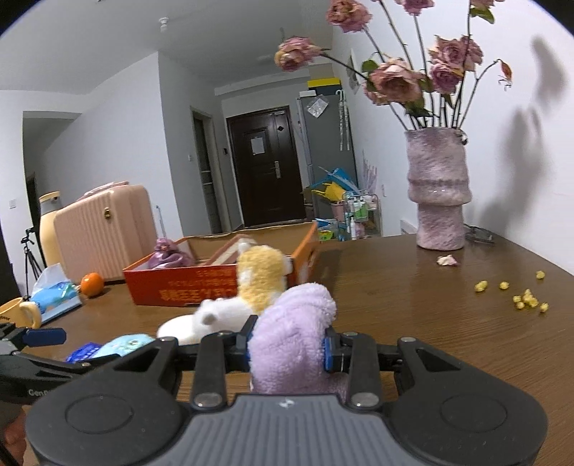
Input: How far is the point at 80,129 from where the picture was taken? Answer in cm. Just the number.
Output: 246.1
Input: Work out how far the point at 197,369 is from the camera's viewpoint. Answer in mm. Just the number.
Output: 70
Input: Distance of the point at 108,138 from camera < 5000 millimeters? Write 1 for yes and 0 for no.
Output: 1
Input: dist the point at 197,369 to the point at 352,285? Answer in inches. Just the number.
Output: 14.0
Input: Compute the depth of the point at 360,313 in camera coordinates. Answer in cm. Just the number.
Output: 32.6
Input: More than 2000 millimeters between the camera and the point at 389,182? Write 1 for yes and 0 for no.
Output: 0
